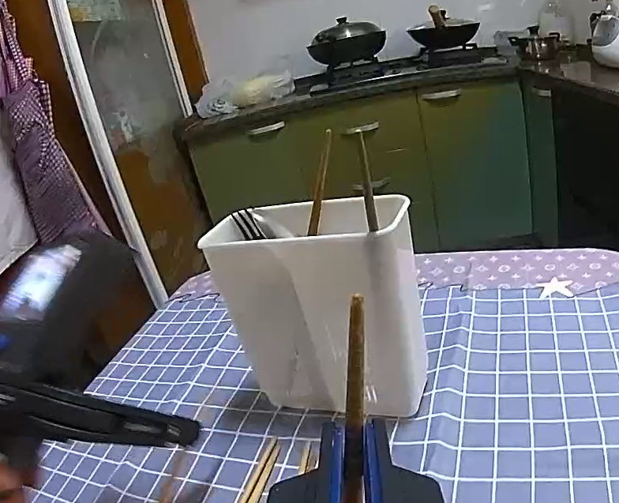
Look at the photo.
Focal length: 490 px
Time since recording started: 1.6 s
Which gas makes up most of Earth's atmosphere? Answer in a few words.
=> Nitrogen
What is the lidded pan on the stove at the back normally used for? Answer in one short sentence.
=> It is used for cooking food.
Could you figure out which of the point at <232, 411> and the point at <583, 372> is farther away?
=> the point at <232, 411>
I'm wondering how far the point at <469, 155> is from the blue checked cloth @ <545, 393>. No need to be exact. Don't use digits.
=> one hundred fifty-six centimetres
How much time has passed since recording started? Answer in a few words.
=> 1.6 seconds
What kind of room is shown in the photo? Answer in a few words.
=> A kitchen
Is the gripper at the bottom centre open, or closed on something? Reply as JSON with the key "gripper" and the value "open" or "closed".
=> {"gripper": "closed"}
